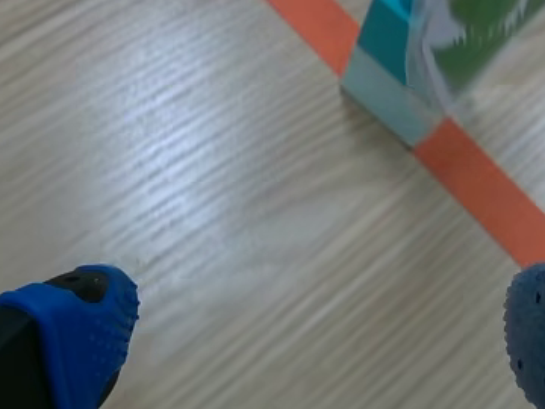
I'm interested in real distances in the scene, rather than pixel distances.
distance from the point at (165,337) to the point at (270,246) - 39 millimetres.
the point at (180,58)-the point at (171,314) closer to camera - The point at (171,314).
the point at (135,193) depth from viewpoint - 172 millimetres.
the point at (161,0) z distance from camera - 202 millimetres.
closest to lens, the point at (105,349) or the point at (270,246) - The point at (105,349).
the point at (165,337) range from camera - 156 millimetres.
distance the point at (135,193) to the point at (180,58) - 49 millimetres.
